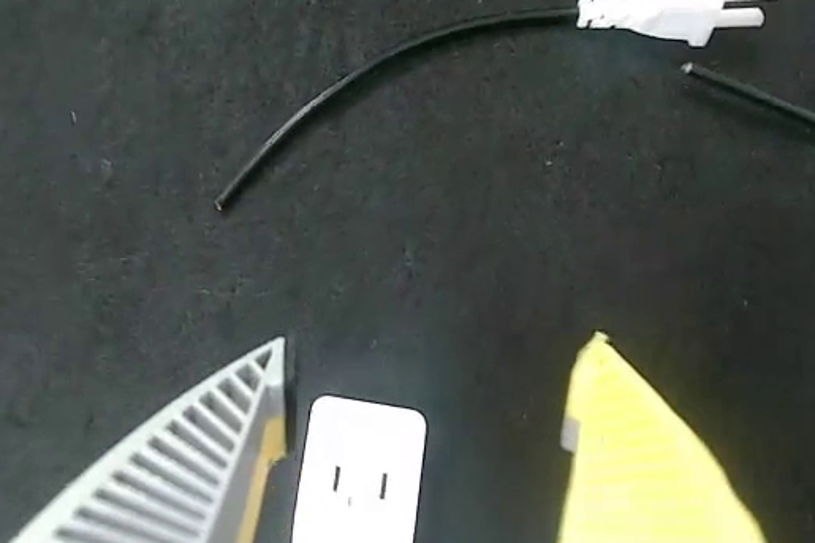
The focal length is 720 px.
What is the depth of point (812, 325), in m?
0.204
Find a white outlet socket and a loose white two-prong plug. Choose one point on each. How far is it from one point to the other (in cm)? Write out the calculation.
White outlet socket: pixel (358, 504), depth ≈ 17.4 cm
Loose white two-prong plug: pixel (674, 8), depth ≈ 21.0 cm
Difference across the image ≈ 16.1 cm
Depth difference = 21.0 - 17.4 = 3.6 cm
Straight-line distance = sqrt(difference across the image^2 + depth difference^2) = sqrt(16.1^2 + 3.6^2) = 16.5 cm
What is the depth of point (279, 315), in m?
0.204
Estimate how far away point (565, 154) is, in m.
0.213
